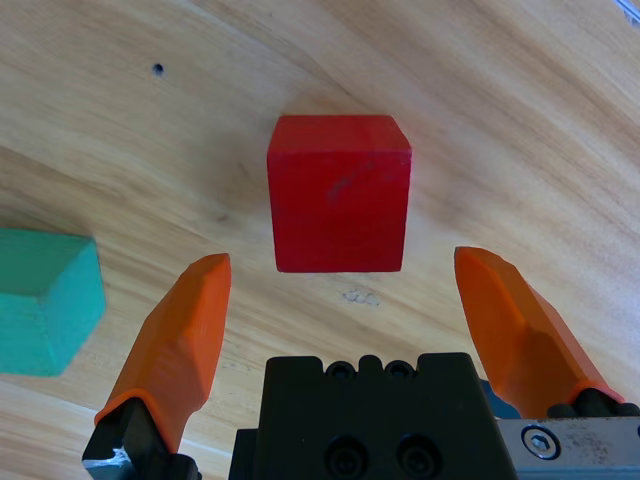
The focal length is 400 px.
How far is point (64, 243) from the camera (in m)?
0.161
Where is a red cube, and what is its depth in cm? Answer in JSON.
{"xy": [339, 191], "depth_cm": 11.1}
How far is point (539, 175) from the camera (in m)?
0.152
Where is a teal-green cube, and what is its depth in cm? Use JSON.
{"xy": [40, 298], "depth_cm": 13.4}
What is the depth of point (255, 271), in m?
0.175
